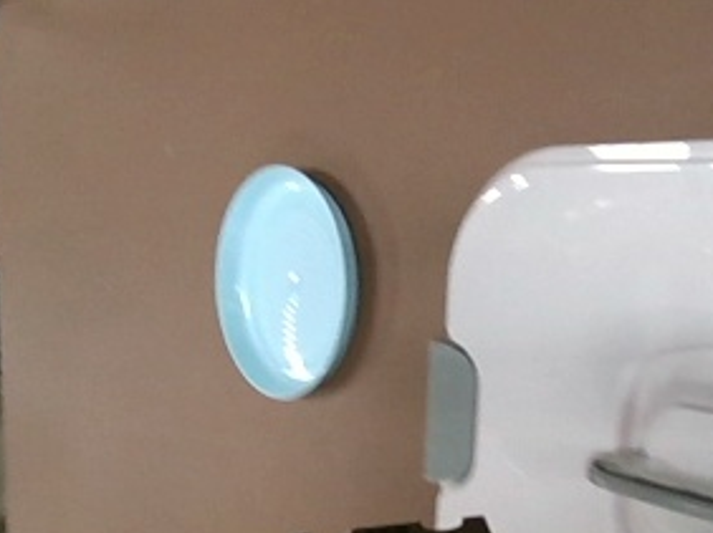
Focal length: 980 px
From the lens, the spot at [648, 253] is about 0.36 metres away.
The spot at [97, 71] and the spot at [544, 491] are 0.83 metres apart.
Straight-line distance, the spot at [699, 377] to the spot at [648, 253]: 0.05 metres.
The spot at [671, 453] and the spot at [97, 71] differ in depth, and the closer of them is the spot at [671, 453].
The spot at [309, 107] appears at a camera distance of 0.78 metres.
